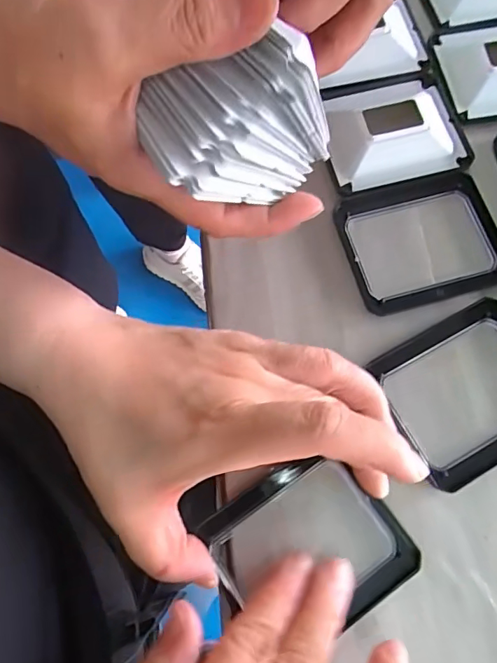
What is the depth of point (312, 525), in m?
0.210
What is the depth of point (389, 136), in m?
0.271
